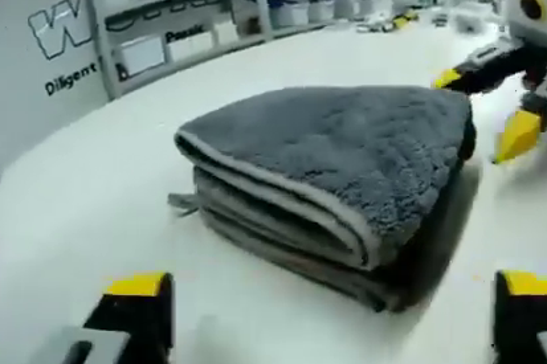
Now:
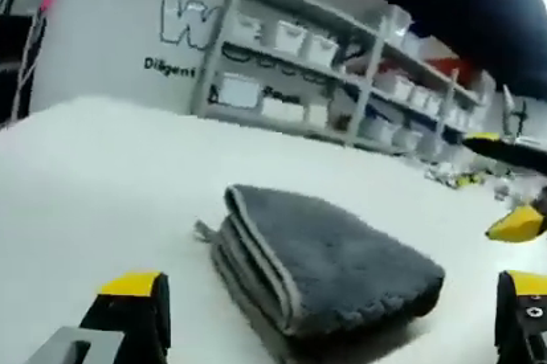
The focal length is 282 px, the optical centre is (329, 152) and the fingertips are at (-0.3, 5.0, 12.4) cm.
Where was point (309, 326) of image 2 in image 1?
[392, 243]
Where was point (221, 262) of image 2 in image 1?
[221, 224]
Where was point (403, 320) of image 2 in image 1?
[459, 169]
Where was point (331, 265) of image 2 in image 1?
[355, 150]
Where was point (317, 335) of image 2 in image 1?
[401, 247]
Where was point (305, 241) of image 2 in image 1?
[299, 140]
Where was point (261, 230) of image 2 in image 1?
[244, 159]
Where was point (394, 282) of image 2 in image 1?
[438, 130]
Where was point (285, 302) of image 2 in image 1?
[339, 228]
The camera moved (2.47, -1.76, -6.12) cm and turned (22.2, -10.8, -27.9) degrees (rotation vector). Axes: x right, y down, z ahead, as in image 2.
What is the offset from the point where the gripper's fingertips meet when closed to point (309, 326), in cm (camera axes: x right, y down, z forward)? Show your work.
Same point in image 1: (392, 243)
Lens distortion: too large to triangulate
Estimated depth ≈ 14.0 cm
Right of the camera ≈ -1.2 cm
Down from the camera ≈ 10.1 cm
From the fingertips = (right, down, depth) - fingertips = (-1.2, 10.1, 14.0) - (-0.3, 5.0, 12.4) = (-0.9, 5.1, 1.6) cm
Is that point where the fingertips would close? no
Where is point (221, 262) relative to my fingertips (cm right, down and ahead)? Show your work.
Same point in image 1: (221, 224)
Lens distortion: too large to triangulate
Estimated depth ≈ 22.4 cm
Right of the camera ≈ -9.6 cm
Down from the camera ≈ 9.9 cm
From the fingertips = (right, down, depth) - fingertips = (-9.6, 9.9, 22.4) - (-0.3, 5.0, 12.4) = (-9.3, 4.9, 10.0) cm
Is that point where the fingertips would close? no
